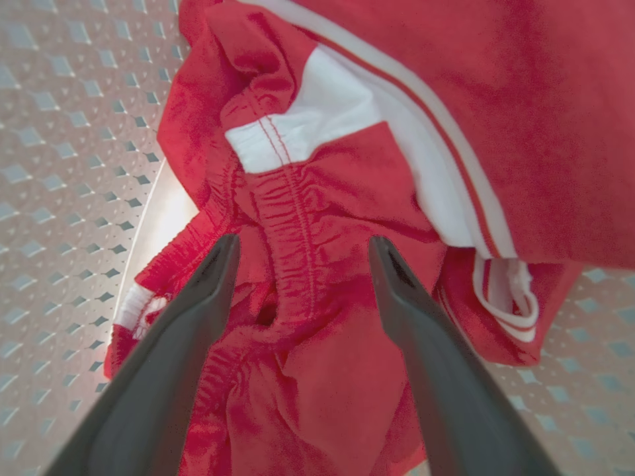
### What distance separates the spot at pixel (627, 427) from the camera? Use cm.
approx. 12.4 centimeters

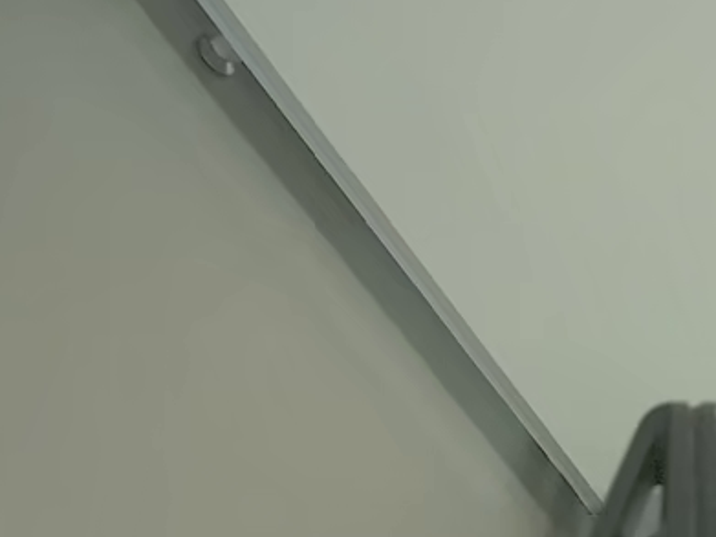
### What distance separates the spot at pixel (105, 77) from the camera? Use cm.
approx. 81.2 centimeters

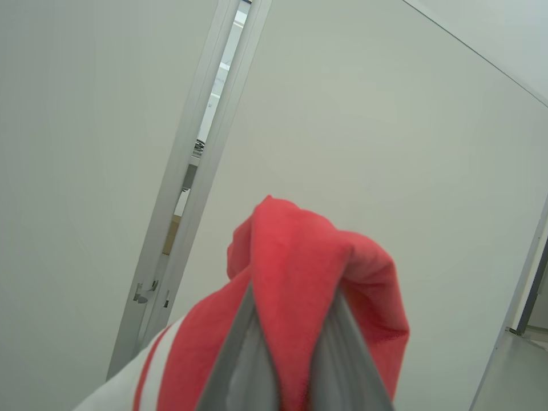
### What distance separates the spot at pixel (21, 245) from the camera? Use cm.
approx. 47.6 centimeters

